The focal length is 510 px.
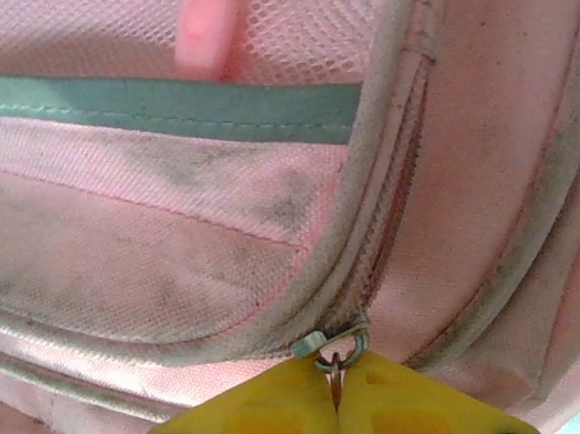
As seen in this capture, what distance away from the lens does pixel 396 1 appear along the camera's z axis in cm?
7.3

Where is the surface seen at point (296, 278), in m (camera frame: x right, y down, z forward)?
(0.001, 0.010, 0.087)

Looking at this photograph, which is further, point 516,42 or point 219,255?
point 219,255

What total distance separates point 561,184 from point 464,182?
0.016 metres

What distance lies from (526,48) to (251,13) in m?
0.045

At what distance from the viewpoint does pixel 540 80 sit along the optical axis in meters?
0.077

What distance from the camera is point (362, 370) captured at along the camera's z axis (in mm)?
82

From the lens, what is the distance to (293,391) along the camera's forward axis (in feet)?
0.251

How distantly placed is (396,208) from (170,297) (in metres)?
0.046

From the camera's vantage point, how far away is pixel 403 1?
7.2 centimetres

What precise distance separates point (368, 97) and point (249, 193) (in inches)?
1.09

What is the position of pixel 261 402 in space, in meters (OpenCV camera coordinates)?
(-0.004, 0.026, 0.074)

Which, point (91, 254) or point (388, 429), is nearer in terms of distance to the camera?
point (388, 429)

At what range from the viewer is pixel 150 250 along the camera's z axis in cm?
10.3

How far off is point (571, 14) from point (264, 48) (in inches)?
1.90

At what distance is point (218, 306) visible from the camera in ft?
0.310

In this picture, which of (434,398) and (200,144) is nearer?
(434,398)

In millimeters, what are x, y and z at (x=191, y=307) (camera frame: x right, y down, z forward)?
(-18, 17, 97)

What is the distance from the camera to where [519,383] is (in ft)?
0.321

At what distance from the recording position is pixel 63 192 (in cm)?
11.3

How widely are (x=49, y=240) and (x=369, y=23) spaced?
8.3 centimetres
